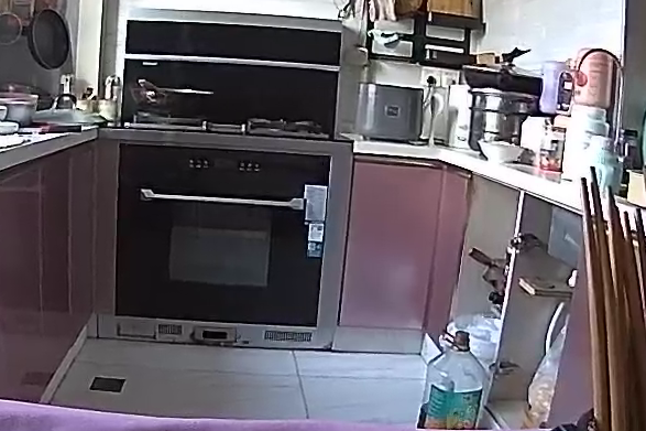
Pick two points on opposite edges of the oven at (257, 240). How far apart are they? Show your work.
Actual size ≈ 80.3 cm
Opposite edges: (116, 231), (343, 246)
Size in pixels = √((343 − 116)² + (246 − 231)²) = 227 px
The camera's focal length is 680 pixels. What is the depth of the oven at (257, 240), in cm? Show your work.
Distance = focal length × actual size ÷ size in pixels = 680 × 80.3 ÷ 227 = 240.5 cm
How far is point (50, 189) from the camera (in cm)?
174.7
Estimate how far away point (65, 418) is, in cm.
39.8
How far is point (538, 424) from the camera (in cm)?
152.5
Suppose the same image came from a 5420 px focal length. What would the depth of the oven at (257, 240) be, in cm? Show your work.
Distance = focal length × actual size ÷ size in pixels = 5420 × 80.3 ÷ 227 = 1917.3 cm
